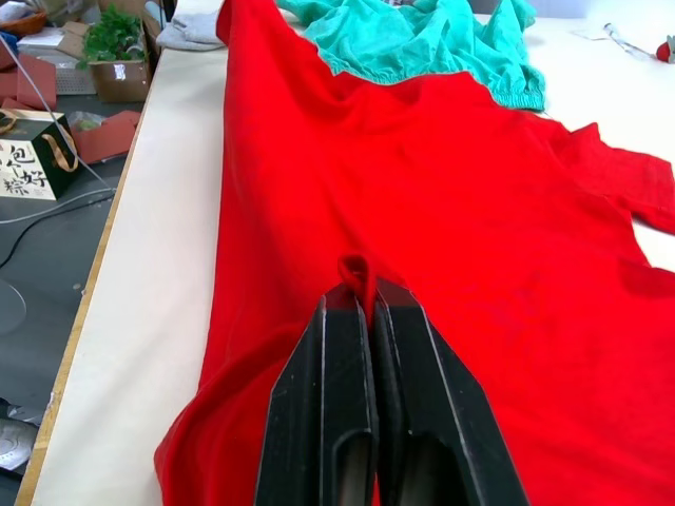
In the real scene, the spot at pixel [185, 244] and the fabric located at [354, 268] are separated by 0.162 metres, point to point.
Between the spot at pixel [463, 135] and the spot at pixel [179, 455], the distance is 0.293 metres.
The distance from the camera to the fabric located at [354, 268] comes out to 0.092 metres.
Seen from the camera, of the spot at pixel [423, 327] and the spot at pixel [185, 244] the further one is the spot at pixel [185, 244].
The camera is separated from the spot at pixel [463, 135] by 0.330 metres.
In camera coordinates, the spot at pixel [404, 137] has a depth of 0.315 metres.
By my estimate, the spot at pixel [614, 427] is 0.164 metres from the camera.
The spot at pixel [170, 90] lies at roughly 0.379 metres from the camera.
